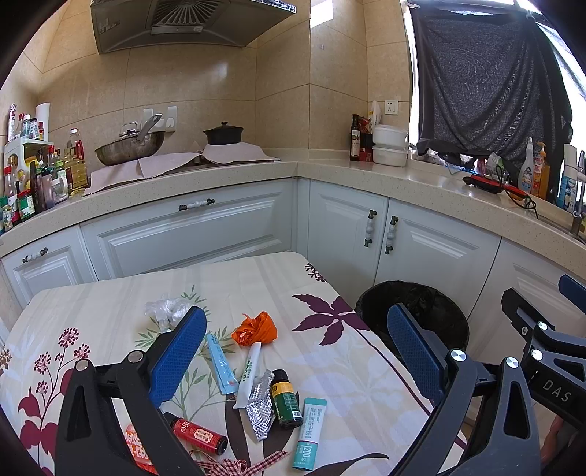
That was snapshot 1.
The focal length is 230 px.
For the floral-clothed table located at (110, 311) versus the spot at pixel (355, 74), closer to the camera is the floral-clothed table located at (110, 311).
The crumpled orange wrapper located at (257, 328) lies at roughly 27.5 cm from the camera.
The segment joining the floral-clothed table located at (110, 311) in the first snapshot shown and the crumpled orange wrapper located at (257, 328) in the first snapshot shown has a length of 29.3 cm.
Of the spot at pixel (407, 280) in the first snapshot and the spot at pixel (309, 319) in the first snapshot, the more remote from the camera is the spot at pixel (407, 280) in the first snapshot.
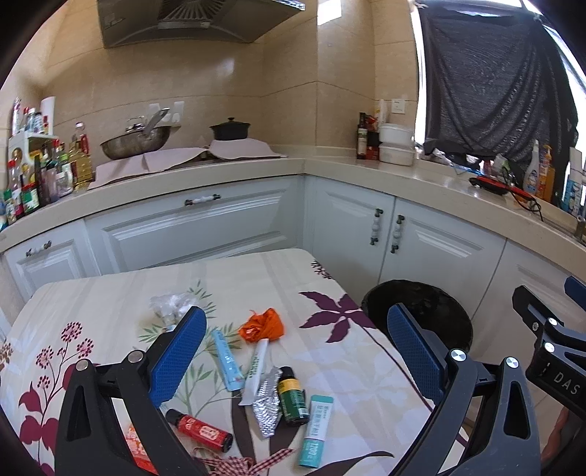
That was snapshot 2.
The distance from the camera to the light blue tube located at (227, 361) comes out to 23.7 cm.
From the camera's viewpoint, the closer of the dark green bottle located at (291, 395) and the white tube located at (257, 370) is the dark green bottle.
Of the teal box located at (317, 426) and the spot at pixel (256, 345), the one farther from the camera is the spot at pixel (256, 345).
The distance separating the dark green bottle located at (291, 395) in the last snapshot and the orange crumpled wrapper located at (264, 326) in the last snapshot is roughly 10.2 cm.
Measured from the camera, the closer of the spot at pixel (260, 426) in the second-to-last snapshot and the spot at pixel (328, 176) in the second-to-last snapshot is the spot at pixel (260, 426) in the second-to-last snapshot.
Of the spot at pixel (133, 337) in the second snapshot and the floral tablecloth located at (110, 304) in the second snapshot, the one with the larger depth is the floral tablecloth located at (110, 304) in the second snapshot.
